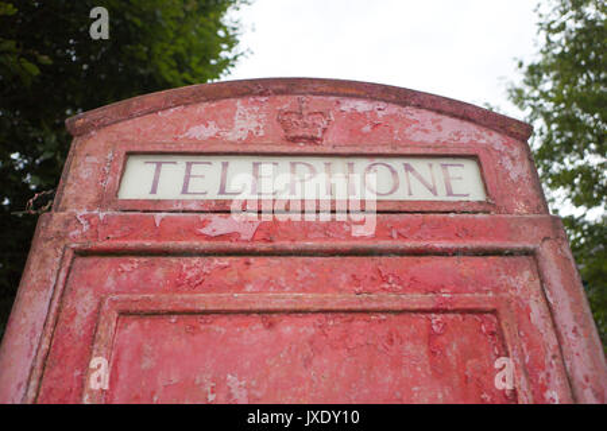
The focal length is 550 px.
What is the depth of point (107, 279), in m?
0.837
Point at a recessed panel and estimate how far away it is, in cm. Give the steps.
Location: (308, 357)
Edge pixels: (113, 361), (502, 353)
Size in pixels = √((502 - 113)² + (361 - 353)²) = 389 px
Actual size ≈ 55.6 cm
Depth = focal length × actual size / size in pixels = 550 × 55.6 / 389 = 78.6 cm
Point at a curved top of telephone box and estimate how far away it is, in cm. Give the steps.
Location: (293, 90)
Edge pixels: (70, 119), (528, 127)
Size in pixels = √((528 - 70)² + (127 - 119)²) = 458 px
Actual size ≈ 84.2 cm
Depth = focal length × actual size / size in pixels = 550 × 84.2 / 458 = 101.1 cm
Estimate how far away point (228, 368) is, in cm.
78.1
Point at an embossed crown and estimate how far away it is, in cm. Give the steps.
Location: (304, 123)
Edge pixels: (278, 121), (328, 125)
Size in pixels = √((328 - 278)² + (125 - 121)²) = 50 px
Actual size ≈ 8.9 cm
Depth = focal length × actual size / size in pixels = 550 × 8.9 / 50 = 97.9 cm
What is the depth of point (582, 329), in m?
0.817
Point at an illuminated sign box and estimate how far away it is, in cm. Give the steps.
Location: (300, 177)
Edge pixels: (122, 179), (480, 179)
Size in pixels = 480 - 122 = 358 px
Actual size ≈ 61.0 cm
Depth = focal length × actual size / size in pixels = 550 × 61.0 / 358 = 93.7 cm
